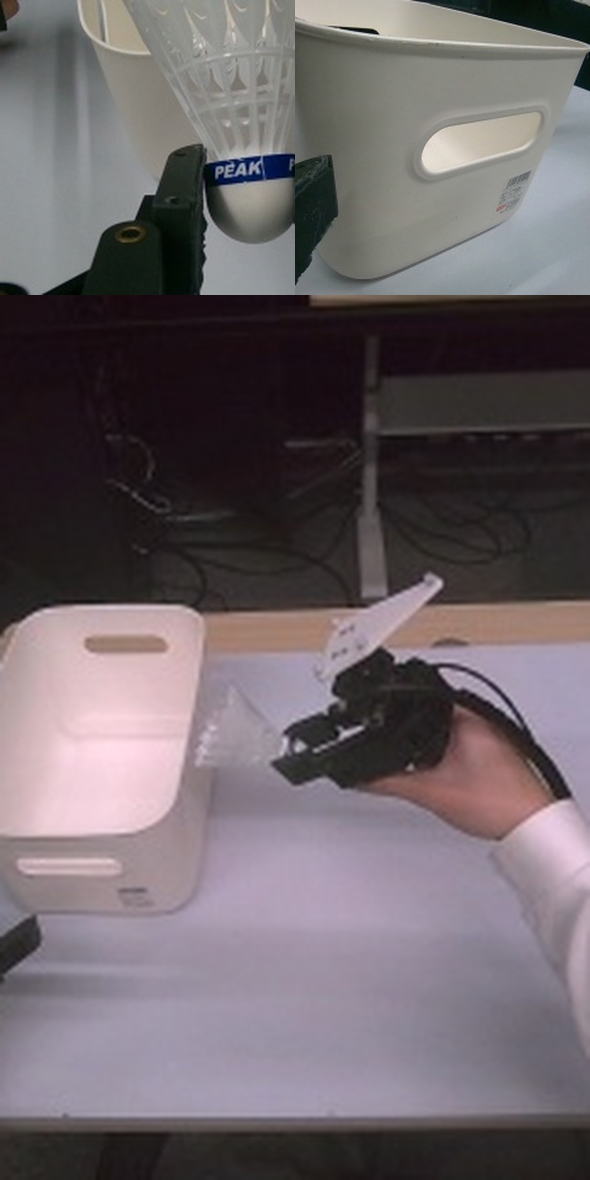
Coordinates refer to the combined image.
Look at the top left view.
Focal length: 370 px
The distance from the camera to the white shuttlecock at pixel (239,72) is 8.4 centimeters.
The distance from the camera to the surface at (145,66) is 18.2 centimeters.
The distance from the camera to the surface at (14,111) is 36.1 centimeters.
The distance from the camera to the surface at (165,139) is 24.2 centimeters.
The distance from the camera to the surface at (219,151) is 8.9 centimeters.
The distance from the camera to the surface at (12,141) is 34.2 centimeters.
